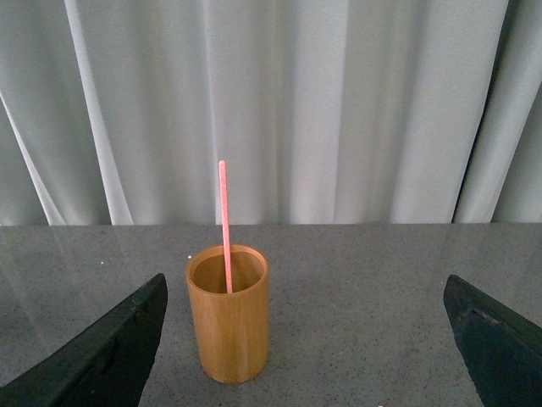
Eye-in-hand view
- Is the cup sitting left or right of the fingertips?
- left
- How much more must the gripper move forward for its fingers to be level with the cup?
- about 0.148m
